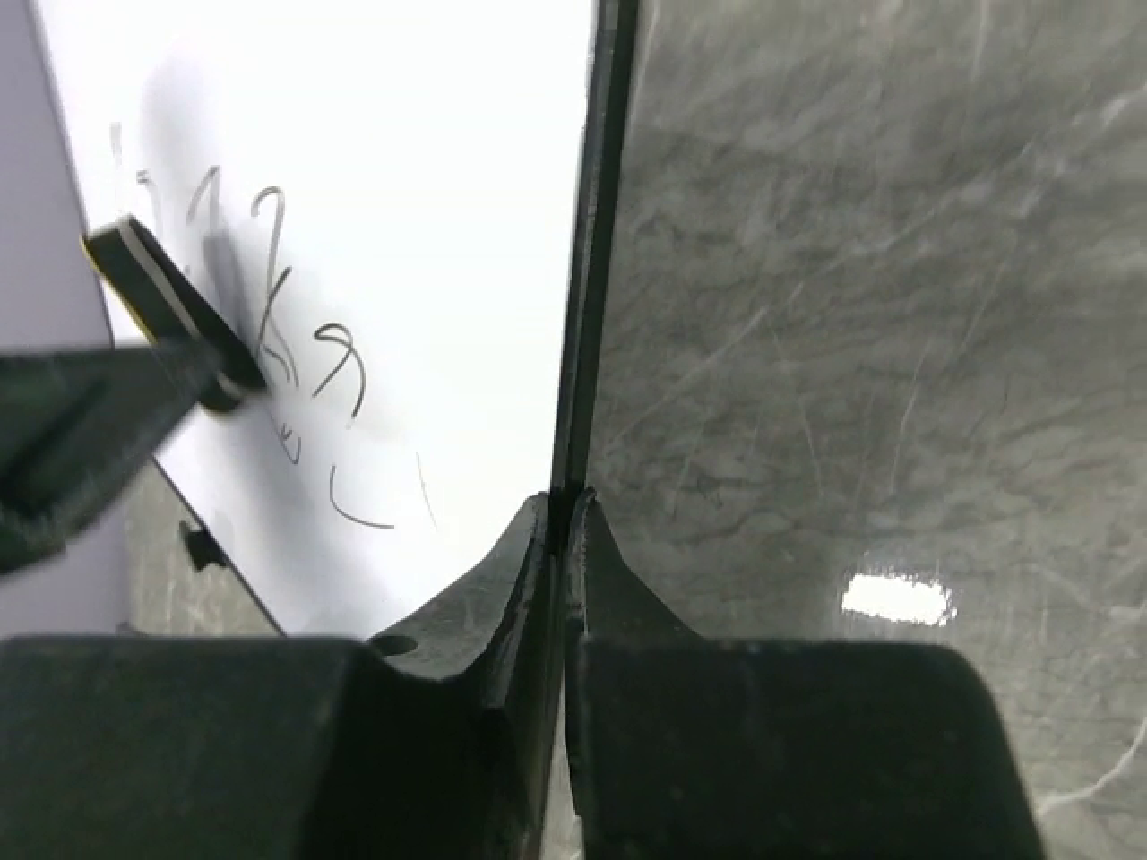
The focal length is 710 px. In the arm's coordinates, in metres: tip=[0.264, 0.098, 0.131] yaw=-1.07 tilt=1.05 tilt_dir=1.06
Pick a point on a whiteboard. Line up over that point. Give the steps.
Whiteboard: pixel (368, 160)
Spot straight below the gripper: (818, 469)
Gap right in the image ≈ -0.061 m
Gap up in the image ≈ 0.086 m
Image right, in the arm's axes = (cos(yaw), sin(yaw)) = (cos(-1.07), sin(-1.07)) = (0.480, -0.877)
Image up, in the arm's axes = (-sin(yaw), cos(yaw)) = (0.877, 0.480)
Move = gap right · image right + gap up · image up = -0.061 · (0.480, -0.877) + 0.086 · (0.877, 0.480) = (0.046, 0.095) m
Target = tip + move = (0.264, 0.098) + (0.046, 0.095) = (0.310, 0.193) m
Distance to move = √(0.046² + 0.095²) = 0.106 m
Lined up before the move (within 0.02 m)? 0.106 ≥ 0.02, so no
